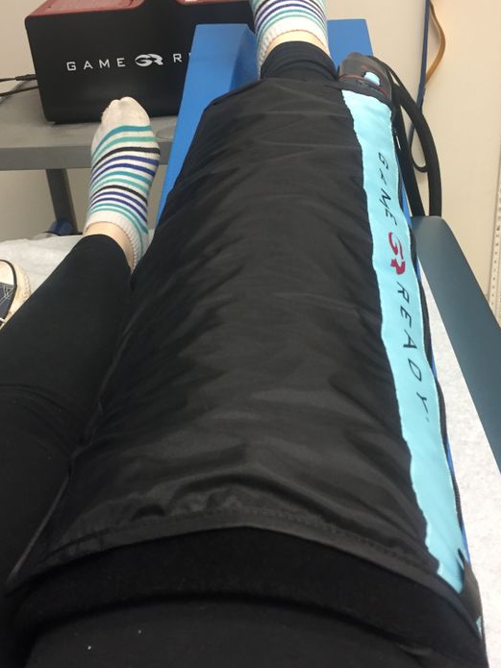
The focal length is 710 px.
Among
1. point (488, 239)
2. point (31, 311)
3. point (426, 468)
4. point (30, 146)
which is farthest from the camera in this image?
point (488, 239)

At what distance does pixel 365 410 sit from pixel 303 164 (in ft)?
0.84

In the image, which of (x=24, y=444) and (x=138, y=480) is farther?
(x=24, y=444)

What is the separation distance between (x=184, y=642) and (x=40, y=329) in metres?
0.41

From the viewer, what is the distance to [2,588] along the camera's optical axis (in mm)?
455

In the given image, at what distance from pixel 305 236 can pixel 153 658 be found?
294 mm

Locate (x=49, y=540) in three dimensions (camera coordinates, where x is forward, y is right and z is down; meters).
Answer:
(0.37, -0.10, 0.11)

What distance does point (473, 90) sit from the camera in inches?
53.5

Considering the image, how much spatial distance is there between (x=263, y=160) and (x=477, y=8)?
934 mm

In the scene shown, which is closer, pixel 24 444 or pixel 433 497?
pixel 433 497

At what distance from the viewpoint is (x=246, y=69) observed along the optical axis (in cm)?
103

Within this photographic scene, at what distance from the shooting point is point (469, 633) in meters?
0.35

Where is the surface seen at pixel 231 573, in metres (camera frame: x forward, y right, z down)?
(0.34, -0.01, 0.11)

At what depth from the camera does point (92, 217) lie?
3.16 feet

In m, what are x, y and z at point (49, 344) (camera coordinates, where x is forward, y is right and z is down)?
(0.66, -0.19, 0.01)

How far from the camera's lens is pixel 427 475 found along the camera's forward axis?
0.41 meters

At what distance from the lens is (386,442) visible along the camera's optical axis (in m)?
0.40

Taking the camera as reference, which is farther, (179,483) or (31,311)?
(31,311)

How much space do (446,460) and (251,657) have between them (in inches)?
7.2

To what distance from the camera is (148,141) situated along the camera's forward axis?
1.07 meters

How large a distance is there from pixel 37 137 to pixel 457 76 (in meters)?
0.80

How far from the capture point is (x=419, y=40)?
4.29 ft

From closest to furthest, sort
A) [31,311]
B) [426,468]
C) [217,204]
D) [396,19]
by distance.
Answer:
[426,468]
[217,204]
[31,311]
[396,19]
